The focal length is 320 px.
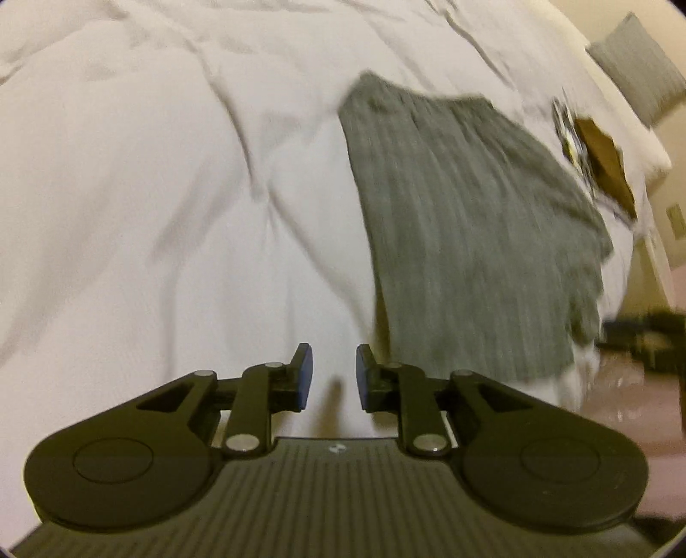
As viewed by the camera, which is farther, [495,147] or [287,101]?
[495,147]

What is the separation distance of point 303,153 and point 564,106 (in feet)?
2.384

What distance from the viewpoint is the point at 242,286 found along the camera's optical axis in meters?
0.187

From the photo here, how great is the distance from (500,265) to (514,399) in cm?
21.3

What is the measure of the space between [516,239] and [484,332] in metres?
0.118

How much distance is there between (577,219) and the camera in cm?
36.6

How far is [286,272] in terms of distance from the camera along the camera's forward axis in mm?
201

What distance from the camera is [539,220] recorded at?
1.055ft

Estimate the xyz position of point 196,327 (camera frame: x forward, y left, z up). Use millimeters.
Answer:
(167, 82, -29)

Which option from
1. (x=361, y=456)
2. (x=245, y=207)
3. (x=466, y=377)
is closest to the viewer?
(x=361, y=456)

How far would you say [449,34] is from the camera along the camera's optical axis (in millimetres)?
490

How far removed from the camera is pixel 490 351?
22.5 cm

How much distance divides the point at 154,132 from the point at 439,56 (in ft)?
1.538

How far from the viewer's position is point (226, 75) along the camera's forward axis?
23.2 centimetres

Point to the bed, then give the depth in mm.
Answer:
[150,193], 176 mm

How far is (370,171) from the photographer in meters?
0.239

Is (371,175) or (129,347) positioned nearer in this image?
(129,347)

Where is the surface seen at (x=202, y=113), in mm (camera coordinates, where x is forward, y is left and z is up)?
(209, 109, 130)
